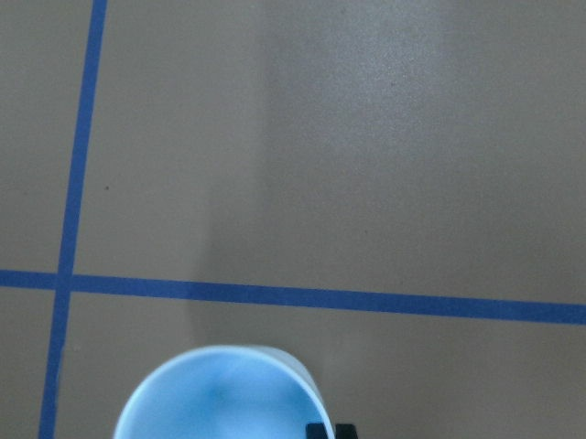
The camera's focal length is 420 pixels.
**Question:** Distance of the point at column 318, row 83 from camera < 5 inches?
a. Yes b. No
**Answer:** b. No

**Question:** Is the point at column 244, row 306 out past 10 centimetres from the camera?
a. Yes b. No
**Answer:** a. Yes

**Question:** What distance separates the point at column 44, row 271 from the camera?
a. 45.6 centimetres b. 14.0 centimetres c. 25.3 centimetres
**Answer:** c. 25.3 centimetres

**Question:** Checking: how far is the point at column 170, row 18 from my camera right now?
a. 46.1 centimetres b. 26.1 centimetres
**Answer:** b. 26.1 centimetres

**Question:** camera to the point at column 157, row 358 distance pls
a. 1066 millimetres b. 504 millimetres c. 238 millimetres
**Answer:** c. 238 millimetres

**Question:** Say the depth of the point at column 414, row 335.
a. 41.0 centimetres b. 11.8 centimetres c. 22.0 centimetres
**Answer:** c. 22.0 centimetres

